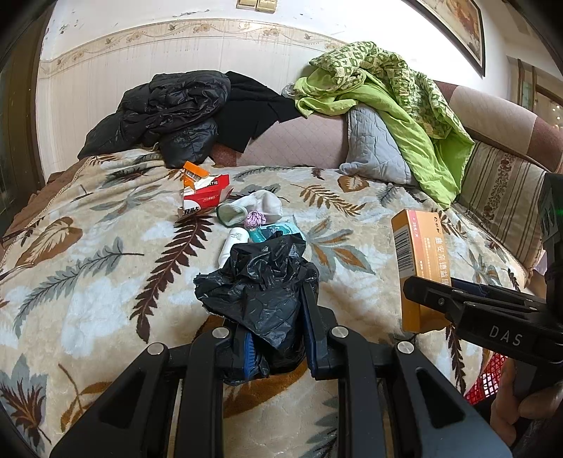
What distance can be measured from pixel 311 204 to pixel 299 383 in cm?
33.9

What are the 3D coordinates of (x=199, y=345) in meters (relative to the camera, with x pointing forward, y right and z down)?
(0.067, -0.029, 0.040)

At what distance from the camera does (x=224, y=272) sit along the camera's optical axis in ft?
0.376

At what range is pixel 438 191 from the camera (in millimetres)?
575

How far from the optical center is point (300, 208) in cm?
41.0

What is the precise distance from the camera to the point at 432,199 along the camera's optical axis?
0.590m

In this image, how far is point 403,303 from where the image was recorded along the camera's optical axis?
150mm

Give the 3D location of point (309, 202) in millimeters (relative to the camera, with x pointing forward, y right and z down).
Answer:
(440, 59, -66)

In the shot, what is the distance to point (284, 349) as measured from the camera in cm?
8.3

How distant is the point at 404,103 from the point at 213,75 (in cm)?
72.6

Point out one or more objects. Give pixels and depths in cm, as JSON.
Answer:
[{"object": "crumpled black plastic bag", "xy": [260, 278], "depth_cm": 10.9}, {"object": "white sock", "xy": [253, 208], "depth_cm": 32.8}, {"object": "torn red carton", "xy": [204, 197], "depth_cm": 29.7}, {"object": "black jacket", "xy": [169, 113], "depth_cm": 48.7}, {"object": "green quilt", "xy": [391, 95], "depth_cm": 67.5}, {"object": "grey pillow", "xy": [373, 144], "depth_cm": 62.3}]

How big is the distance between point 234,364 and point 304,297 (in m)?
0.048

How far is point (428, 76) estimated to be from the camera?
1.988 ft

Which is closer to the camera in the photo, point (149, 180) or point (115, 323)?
point (115, 323)

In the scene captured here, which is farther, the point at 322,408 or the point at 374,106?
the point at 374,106

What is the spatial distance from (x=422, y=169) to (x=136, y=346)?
0.852m

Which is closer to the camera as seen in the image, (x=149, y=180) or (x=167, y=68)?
(x=149, y=180)

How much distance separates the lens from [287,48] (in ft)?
2.271
